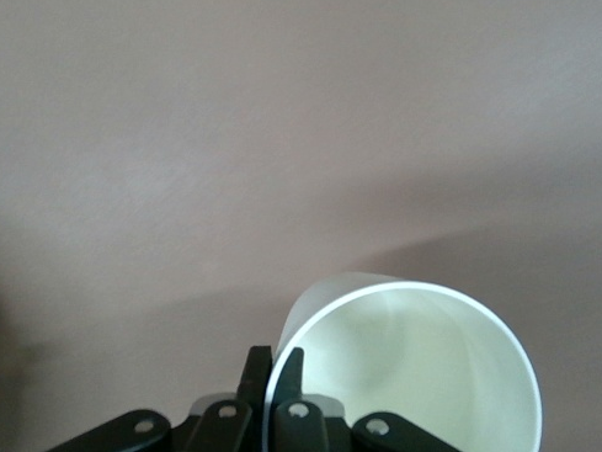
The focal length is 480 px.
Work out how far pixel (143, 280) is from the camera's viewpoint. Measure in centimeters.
30.5cm

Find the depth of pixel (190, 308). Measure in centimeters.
30.5cm

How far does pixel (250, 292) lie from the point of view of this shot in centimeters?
30.4cm

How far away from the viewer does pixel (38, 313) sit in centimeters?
30.7cm

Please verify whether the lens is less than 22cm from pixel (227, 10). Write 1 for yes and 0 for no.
0

